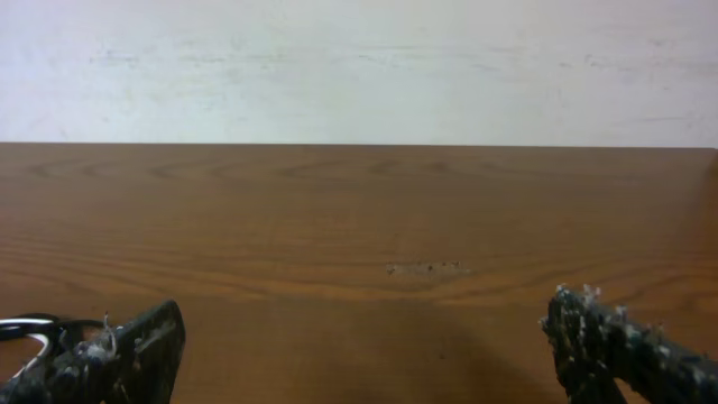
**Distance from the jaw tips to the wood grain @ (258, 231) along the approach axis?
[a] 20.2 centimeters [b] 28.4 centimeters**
b

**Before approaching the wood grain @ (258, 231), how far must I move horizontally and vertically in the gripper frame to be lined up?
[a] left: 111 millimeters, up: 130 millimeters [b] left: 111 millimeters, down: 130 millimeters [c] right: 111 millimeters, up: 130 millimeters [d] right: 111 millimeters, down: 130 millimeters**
b

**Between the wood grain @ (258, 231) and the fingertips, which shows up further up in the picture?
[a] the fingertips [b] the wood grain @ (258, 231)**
b

